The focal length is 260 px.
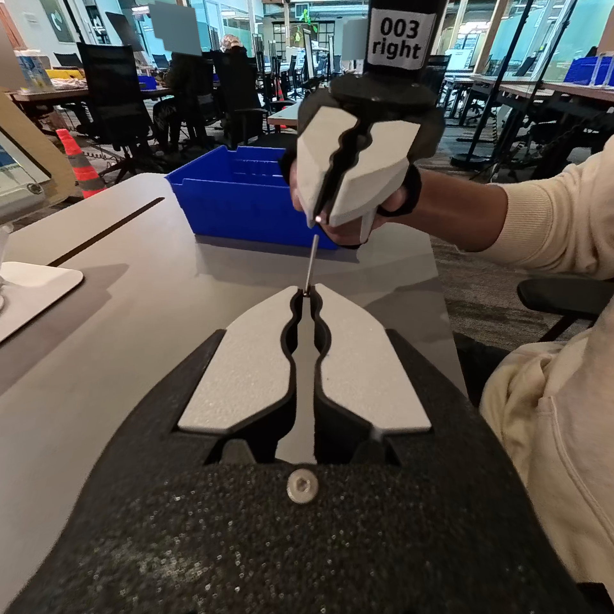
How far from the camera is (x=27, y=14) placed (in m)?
4.204

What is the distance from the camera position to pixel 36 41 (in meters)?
4.378

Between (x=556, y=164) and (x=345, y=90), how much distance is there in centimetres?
318.6

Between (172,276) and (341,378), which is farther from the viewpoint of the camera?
(172,276)

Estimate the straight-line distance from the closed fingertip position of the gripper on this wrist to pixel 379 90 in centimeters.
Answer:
14.6

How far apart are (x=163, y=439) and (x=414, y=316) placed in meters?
0.318

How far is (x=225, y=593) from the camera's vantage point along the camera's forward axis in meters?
0.038

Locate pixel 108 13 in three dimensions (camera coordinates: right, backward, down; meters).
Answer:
(-2.068, -2.681, -3.057)

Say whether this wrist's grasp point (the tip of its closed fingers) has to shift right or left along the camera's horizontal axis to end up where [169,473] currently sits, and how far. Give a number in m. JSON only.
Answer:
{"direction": "left", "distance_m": 0.028}

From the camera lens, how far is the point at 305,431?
0.741 ft

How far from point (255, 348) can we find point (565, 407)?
0.371m

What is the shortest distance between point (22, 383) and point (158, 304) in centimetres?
14.5

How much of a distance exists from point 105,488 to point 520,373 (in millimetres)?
483

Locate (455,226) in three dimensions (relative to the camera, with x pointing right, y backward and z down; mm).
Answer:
(175, -303, -94)

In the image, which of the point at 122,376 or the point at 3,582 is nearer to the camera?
the point at 3,582

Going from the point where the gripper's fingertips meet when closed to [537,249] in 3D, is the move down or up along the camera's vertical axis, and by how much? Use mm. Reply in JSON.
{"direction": "up", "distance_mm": 60}

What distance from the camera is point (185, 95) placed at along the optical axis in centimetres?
290.2

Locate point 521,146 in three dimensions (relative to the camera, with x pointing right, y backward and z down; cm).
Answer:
(253.7, -305.3, -189.7)

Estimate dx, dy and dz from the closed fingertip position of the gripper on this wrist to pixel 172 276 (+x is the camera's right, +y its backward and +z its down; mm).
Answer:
(-201, -244, -37)

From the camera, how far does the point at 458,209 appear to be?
29.2 cm

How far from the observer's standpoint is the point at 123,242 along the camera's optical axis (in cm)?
45.5

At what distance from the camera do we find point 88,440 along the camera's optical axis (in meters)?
0.220

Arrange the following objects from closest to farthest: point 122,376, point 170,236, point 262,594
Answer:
point 262,594
point 122,376
point 170,236

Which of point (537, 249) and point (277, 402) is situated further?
point (537, 249)

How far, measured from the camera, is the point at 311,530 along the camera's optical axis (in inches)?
1.71

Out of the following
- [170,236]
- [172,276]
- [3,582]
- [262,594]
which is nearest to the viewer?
[262,594]

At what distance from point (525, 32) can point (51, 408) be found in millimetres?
7128
